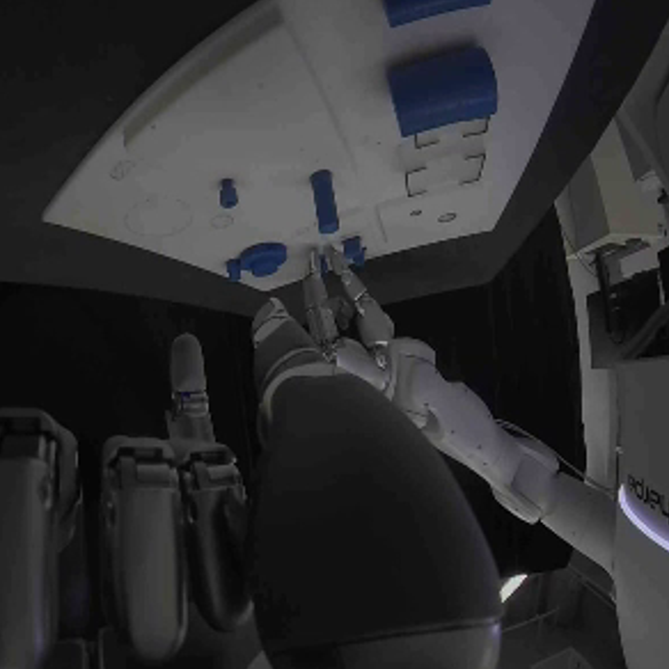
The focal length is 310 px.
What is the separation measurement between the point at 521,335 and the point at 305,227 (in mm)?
1496

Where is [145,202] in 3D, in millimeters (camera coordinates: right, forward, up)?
(-147, 216, 93)

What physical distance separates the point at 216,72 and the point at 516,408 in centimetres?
174.6

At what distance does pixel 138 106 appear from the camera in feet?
0.458

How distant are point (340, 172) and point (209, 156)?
0.103 meters

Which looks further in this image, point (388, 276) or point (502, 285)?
point (502, 285)

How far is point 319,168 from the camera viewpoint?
22.9cm

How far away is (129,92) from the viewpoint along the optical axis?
5.31 inches

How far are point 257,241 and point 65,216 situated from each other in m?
0.205

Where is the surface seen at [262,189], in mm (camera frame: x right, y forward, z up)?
(-52, 233, 93)

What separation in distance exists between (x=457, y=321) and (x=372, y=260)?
1.175m

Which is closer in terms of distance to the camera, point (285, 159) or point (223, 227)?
point (285, 159)

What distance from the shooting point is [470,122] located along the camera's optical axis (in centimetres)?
20.7

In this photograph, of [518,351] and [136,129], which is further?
[518,351]

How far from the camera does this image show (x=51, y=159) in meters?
0.140

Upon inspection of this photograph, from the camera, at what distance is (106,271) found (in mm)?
298

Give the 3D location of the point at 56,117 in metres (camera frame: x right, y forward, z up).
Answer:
(-0.151, 0.120, 0.115)

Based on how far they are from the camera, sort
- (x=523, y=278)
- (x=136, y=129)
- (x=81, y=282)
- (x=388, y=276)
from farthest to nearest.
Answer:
1. (x=523, y=278)
2. (x=388, y=276)
3. (x=81, y=282)
4. (x=136, y=129)

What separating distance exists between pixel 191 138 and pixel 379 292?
609 millimetres

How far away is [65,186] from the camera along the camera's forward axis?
0.529 ft

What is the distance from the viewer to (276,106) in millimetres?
162

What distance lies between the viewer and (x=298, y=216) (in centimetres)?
30.9

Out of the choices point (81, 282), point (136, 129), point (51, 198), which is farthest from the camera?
point (81, 282)
